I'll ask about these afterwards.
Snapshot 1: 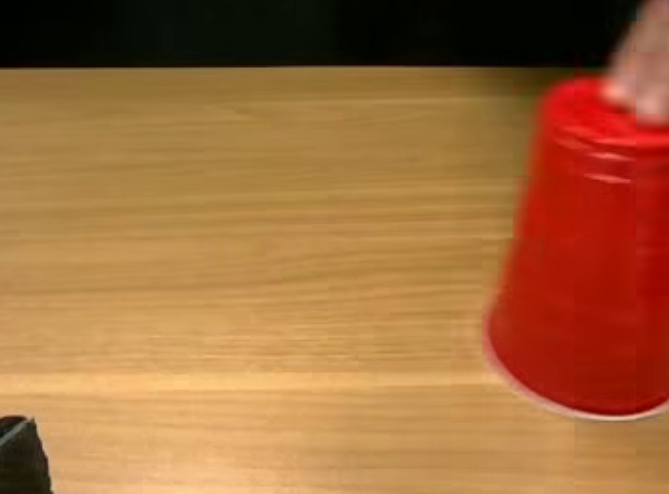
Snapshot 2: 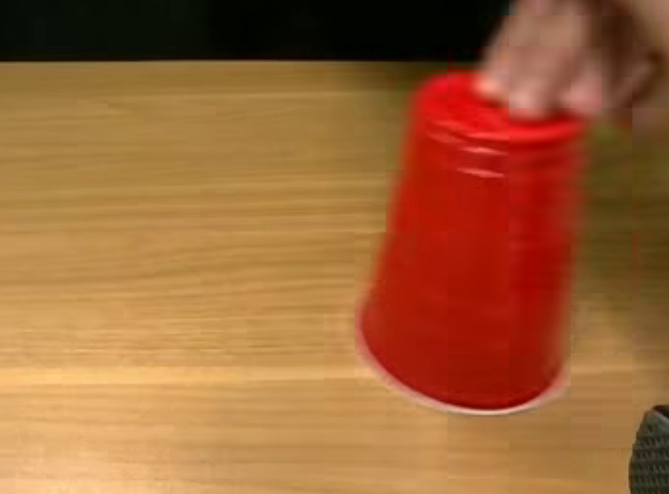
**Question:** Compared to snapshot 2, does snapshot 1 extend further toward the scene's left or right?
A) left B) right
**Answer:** A

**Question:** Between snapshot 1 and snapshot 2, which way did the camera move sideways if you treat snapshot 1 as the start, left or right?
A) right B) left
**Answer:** A

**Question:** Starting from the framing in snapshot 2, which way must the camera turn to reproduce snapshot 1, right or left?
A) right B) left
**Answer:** B

